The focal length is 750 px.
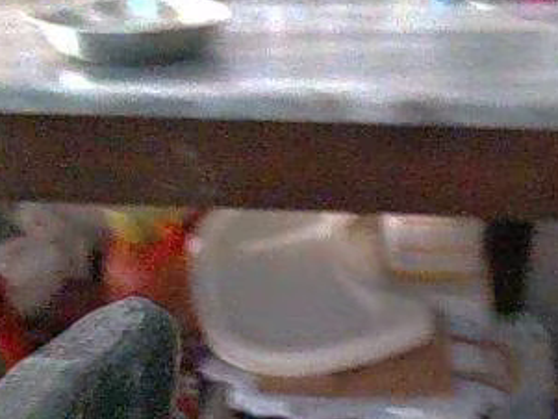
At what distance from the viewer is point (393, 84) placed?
49.6cm

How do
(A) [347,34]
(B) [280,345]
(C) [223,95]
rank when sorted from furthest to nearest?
(B) [280,345] > (A) [347,34] > (C) [223,95]

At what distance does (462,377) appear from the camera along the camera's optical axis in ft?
2.968

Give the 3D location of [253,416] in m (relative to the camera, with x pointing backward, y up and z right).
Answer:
(-0.923, -0.258, -0.033)

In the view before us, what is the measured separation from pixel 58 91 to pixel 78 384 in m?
0.448

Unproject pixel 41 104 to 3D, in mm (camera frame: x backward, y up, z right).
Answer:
(-502, 65, -149)

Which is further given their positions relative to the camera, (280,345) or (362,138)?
(280,345)

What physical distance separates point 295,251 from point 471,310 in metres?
0.282

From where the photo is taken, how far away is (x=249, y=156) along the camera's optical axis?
0.514 m

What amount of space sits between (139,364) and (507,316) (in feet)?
3.410

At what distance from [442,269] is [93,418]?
1011 mm

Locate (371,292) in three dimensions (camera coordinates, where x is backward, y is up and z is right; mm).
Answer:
(-1023, -114, 128)

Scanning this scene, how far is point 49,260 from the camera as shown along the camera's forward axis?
3.788 feet

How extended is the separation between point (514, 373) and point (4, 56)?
2.261 feet

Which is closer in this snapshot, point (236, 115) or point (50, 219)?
point (236, 115)

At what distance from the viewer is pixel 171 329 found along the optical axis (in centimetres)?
10.0

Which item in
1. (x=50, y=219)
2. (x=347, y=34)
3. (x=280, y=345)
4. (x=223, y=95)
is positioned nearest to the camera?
(x=223, y=95)

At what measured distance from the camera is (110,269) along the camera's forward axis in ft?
3.770

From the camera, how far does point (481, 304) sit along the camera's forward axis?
1001mm

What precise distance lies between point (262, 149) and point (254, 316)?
52.3cm

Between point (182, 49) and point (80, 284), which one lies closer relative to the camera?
point (182, 49)

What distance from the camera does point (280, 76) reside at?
514 mm

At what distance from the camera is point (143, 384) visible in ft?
0.287
